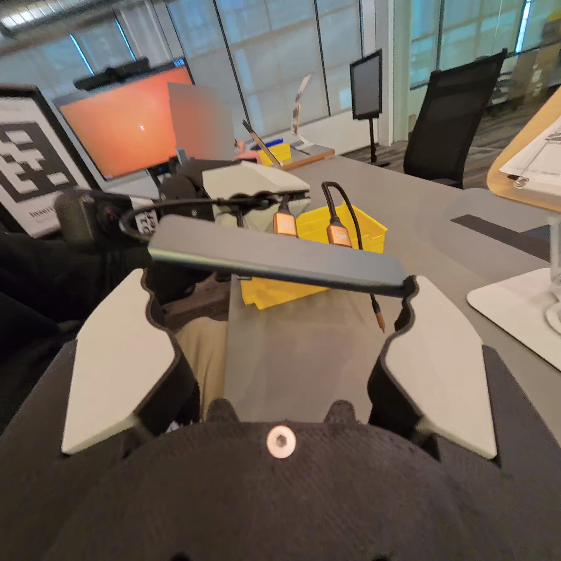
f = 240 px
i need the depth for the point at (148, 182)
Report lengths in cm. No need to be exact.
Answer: about 405 centimeters
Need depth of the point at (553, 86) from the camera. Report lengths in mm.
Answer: about 4305 millimeters
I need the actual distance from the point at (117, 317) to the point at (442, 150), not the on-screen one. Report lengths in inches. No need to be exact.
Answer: about 56 inches
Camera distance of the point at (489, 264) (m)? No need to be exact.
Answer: about 0.43 meters
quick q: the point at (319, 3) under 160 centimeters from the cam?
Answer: no
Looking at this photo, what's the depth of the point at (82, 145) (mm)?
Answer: about 3101 millimeters
